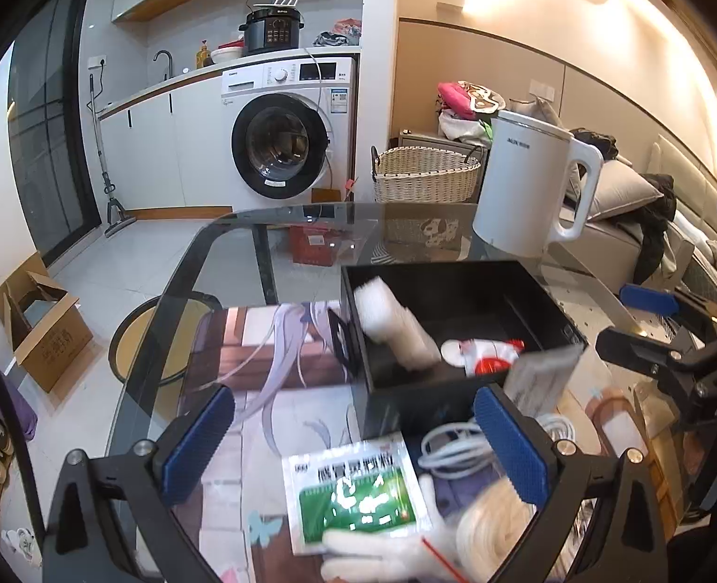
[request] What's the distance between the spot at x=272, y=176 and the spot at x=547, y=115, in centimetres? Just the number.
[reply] 121.3
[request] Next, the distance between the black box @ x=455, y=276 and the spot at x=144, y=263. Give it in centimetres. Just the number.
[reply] 150.4
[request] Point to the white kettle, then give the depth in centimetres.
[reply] x=530, y=187, 35.6 cm
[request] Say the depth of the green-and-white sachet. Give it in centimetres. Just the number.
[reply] 14.6
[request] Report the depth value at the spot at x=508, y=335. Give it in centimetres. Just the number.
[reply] 26.5
